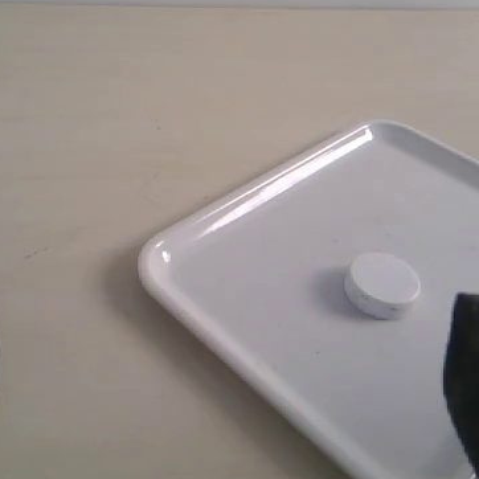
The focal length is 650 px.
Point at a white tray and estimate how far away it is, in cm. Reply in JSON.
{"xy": [249, 271], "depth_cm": 37.5}
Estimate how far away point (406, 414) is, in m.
0.308
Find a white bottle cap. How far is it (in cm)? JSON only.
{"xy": [381, 285], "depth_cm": 35.7}
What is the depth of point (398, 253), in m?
0.399
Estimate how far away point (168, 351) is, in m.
0.327
